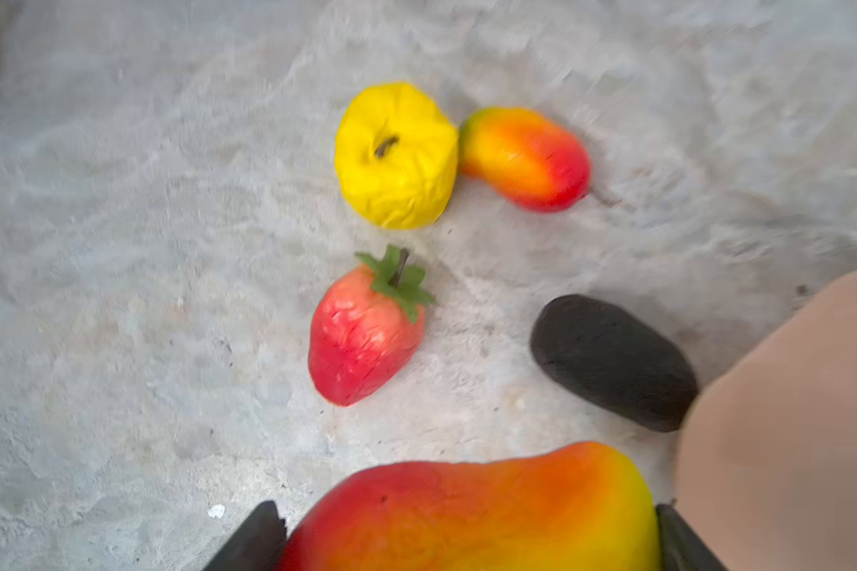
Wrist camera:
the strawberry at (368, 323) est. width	5.3 cm
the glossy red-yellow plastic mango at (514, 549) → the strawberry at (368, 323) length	15.9 cm
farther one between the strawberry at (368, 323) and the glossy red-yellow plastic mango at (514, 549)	the strawberry
